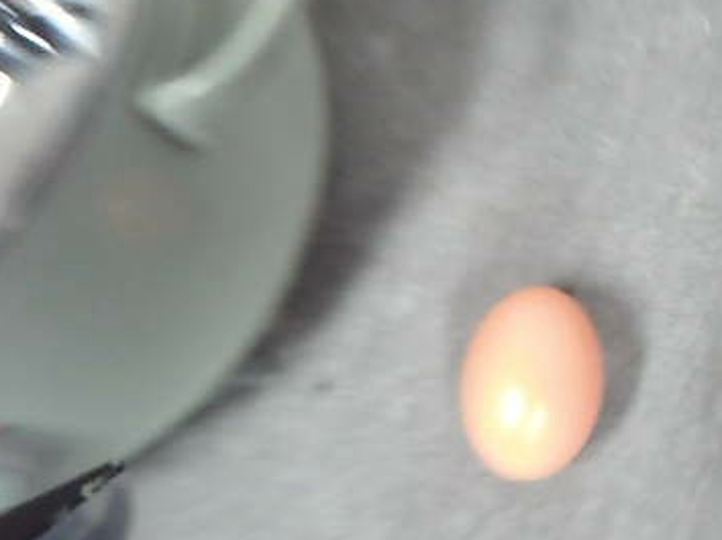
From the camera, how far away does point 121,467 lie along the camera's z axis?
32.5cm

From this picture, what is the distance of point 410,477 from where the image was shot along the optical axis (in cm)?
30.5

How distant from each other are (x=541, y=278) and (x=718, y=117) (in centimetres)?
8.1

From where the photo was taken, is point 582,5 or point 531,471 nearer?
point 531,471

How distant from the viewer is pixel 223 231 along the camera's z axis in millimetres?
275

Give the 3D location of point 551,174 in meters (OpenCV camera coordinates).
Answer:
(0.067, -0.034, 0.320)

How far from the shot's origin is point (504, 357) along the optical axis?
268mm

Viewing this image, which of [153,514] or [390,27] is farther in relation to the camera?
[390,27]

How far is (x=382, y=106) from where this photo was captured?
13.90 inches

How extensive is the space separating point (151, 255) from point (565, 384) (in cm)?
12.1

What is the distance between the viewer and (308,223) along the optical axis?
316 mm

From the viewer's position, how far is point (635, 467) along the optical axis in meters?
0.279

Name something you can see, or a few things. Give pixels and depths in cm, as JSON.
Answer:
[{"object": "egg", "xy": [533, 382], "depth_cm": 26.3}]

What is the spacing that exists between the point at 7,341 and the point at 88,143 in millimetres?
54

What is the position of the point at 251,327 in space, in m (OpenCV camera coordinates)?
(-0.035, 0.019, 0.306)

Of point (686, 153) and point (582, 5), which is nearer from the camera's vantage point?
point (686, 153)

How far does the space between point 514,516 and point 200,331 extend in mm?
115

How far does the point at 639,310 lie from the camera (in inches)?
11.57
